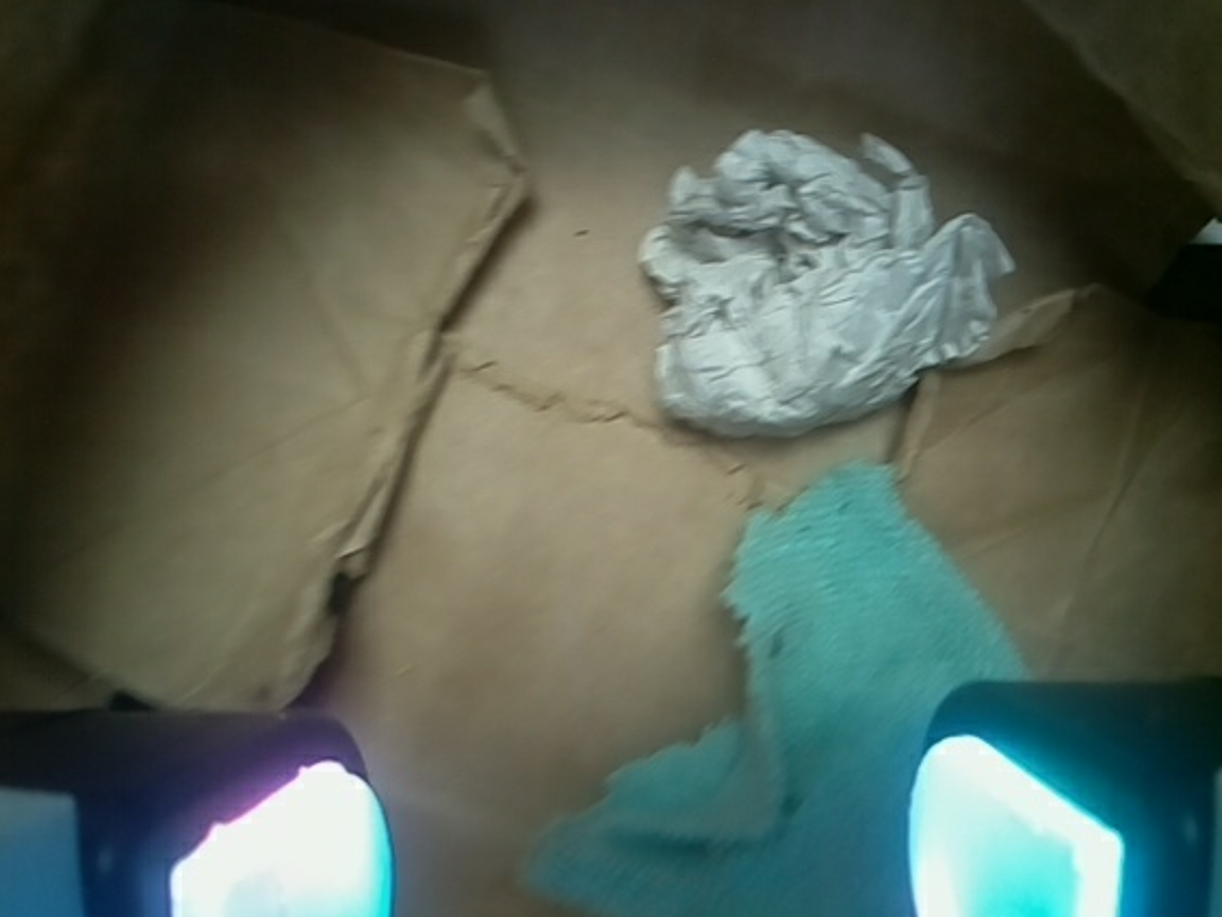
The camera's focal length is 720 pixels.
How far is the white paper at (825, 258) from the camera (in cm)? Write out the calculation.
Actual size ≈ 5.4 cm
Edges: (809, 136), (848, 420)
Apparent size = √((848 - 809)² + (420 - 136)²) = 287 px
Distance from the camera = focal length × actual size / apparent size = 720 × 5.4 / 287 = 13.5 cm
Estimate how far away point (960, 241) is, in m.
0.121
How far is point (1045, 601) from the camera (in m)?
0.159
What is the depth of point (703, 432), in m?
0.162
